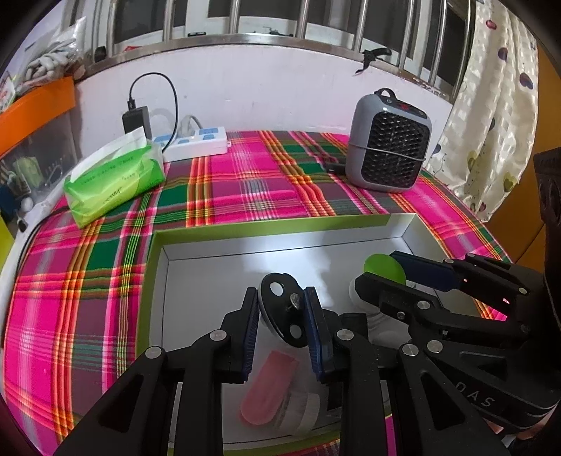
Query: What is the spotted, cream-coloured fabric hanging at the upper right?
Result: A curtain.
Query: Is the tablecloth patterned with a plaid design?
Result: Yes, the tablecloth has a plaid design.
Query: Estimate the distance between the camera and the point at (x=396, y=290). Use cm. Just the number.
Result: 10.3
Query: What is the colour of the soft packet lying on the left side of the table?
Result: The packet is green and white.
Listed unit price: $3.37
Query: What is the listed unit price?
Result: The listed unit price is $3.37.
